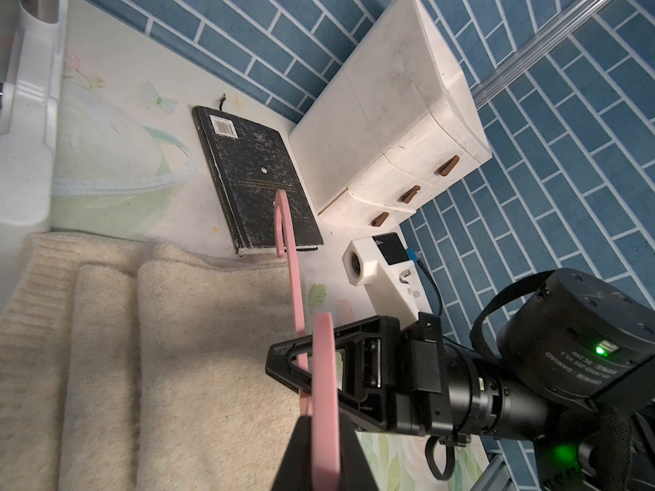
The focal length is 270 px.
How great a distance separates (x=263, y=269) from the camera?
12.00 inches

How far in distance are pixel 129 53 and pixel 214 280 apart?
0.33 m

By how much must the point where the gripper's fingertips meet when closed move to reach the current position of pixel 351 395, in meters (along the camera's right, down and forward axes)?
(0.016, 0.032, 0.075)

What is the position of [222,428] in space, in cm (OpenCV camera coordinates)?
(-8.0, 13.0, 20.0)

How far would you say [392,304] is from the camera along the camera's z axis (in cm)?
20.2

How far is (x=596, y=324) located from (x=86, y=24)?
1.822 ft

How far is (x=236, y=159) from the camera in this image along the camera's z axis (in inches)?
15.40

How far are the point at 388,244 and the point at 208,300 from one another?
0.17 meters

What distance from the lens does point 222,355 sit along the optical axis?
228mm

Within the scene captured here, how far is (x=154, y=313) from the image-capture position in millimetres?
218

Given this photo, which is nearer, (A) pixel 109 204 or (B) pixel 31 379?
(B) pixel 31 379

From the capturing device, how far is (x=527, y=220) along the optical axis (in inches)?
24.28

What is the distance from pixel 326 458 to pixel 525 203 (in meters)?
0.72

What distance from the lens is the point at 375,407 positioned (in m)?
0.15

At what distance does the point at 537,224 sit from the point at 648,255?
167 millimetres

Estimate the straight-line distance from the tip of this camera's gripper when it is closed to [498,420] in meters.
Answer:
0.14

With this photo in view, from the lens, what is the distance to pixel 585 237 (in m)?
0.54

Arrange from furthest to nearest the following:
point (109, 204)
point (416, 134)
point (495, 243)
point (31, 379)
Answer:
point (495, 243) → point (416, 134) → point (109, 204) → point (31, 379)

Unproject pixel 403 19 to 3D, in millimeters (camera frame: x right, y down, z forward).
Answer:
(104, -290, 401)

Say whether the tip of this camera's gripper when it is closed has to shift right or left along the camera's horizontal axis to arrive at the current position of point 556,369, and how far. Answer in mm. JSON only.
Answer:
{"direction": "right", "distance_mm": 129}

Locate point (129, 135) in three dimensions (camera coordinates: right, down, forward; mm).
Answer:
(-226, -117, 317)

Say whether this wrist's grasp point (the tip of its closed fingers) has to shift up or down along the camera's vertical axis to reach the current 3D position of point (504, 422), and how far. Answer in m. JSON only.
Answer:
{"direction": "down", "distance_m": 0.048}

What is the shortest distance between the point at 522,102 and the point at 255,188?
65.3 centimetres

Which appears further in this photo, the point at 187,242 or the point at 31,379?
the point at 187,242

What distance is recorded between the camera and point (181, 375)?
0.20 metres

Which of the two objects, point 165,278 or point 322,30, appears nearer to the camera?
point 165,278

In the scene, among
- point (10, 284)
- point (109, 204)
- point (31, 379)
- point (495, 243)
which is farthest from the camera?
point (495, 243)
